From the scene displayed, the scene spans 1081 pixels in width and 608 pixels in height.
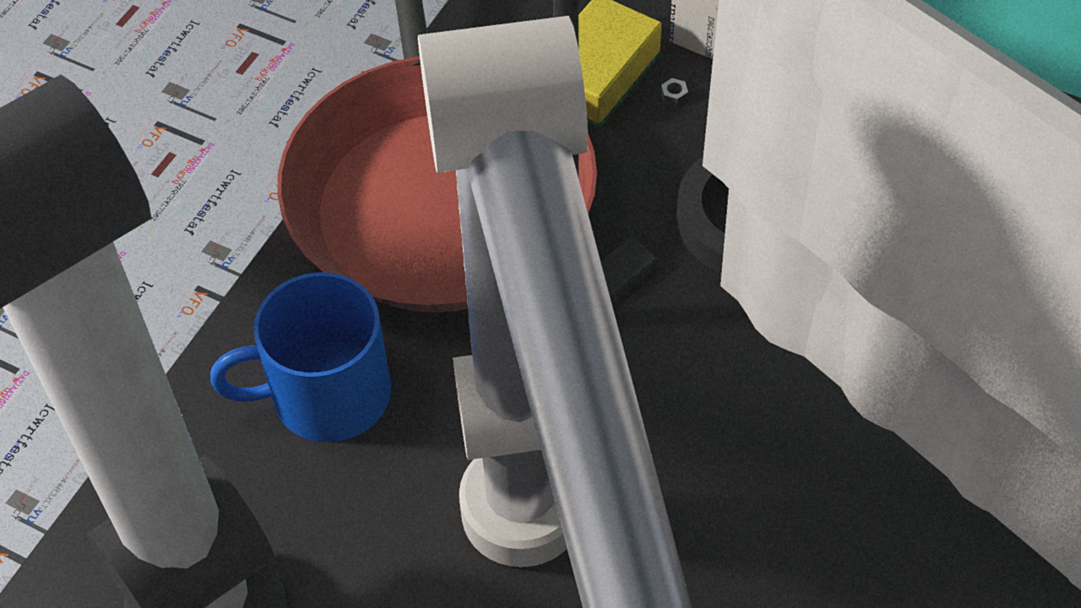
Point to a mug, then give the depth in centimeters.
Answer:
(316, 342), 122.6 centimeters

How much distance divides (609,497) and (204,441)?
0.522 m

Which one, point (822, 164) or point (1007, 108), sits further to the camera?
point (822, 164)

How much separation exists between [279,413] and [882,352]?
0.442 m

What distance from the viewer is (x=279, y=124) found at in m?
2.191

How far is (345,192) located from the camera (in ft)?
4.291

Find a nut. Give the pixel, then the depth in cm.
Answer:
(674,87), 136.3 cm

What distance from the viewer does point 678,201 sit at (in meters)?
1.272

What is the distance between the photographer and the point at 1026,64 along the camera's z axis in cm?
169.9

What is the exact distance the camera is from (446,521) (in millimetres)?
1150

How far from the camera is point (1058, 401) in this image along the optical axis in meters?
0.822

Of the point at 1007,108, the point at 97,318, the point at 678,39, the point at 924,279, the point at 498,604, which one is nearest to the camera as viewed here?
the point at 1007,108

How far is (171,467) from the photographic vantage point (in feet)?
3.004

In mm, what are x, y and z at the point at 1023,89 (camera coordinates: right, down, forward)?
(208, -92, 723)

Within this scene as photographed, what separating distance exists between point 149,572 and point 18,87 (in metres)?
1.407

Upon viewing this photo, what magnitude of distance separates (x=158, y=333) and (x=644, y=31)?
88.9 centimetres

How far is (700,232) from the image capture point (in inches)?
49.39

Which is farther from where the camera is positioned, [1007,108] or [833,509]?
[833,509]

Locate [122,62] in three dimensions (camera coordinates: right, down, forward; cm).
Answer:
(-56.1, -32.3, 225.7)
